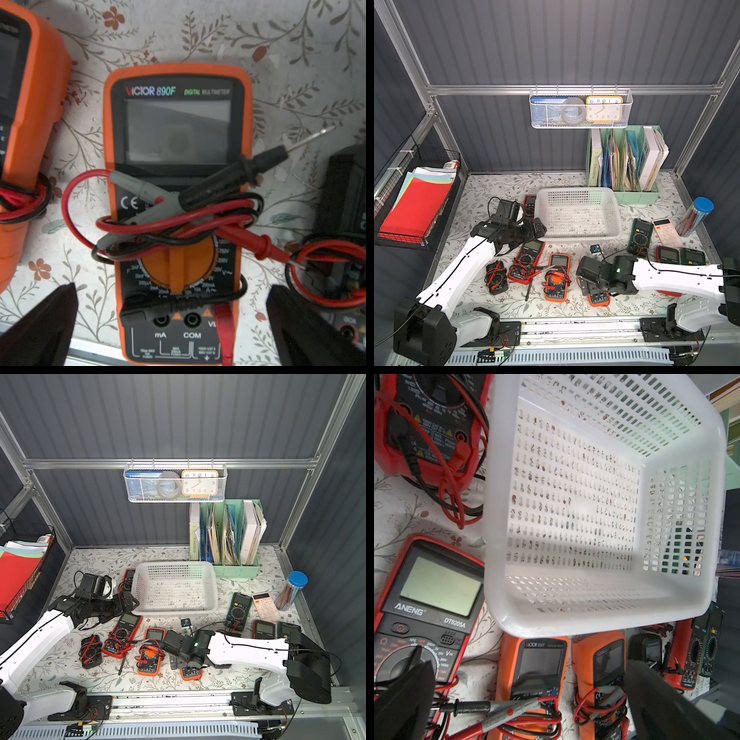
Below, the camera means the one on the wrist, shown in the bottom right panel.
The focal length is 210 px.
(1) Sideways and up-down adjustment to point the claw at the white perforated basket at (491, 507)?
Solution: 2.2 cm to the left and 5.5 cm up.
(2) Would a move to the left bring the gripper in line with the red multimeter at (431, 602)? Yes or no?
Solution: Yes.
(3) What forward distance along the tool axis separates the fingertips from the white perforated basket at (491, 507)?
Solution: ~6.6 cm.
